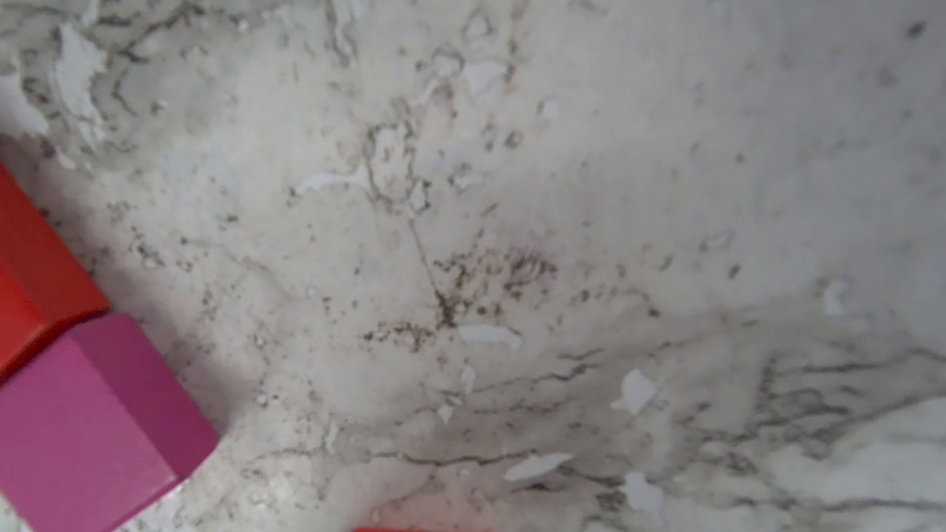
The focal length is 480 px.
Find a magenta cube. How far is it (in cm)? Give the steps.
Position in the image: (88, 434)
Opposite edges: (32, 360), (143, 509)
Apparent size = sqrt((143 - 32)^2 + (509 - 360)^2) = 186 px
Actual size ≈ 2.9 cm
Depth = focal length * actual size / apparent size = 480 * 2.9 / 186 = 7.5 cm
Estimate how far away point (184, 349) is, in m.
0.090
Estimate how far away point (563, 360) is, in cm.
8.6
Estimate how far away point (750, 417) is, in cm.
8.6
